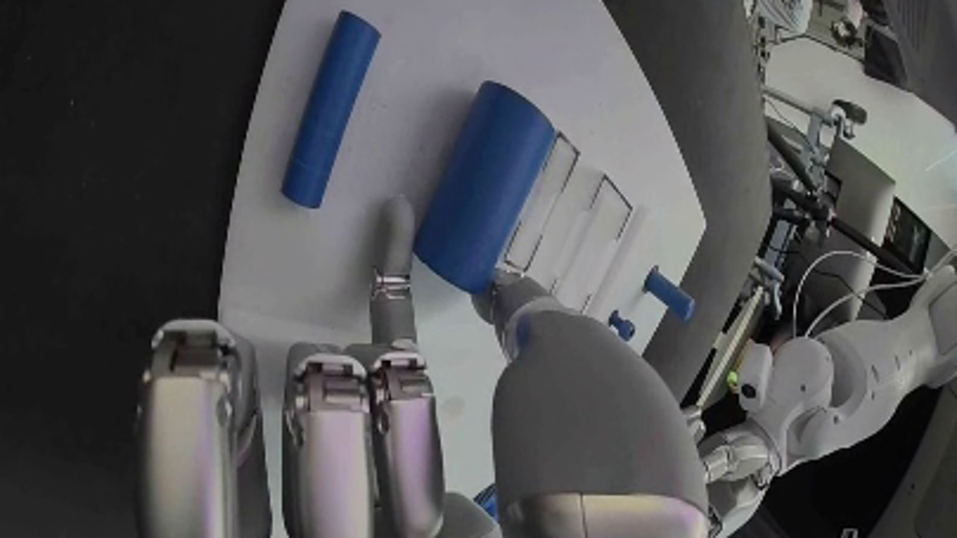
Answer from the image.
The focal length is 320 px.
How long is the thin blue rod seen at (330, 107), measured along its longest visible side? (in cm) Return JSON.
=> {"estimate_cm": 5.0}
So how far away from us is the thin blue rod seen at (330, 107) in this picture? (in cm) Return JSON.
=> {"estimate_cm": 8.5}
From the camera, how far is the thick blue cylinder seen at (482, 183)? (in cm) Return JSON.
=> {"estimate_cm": 10.9}
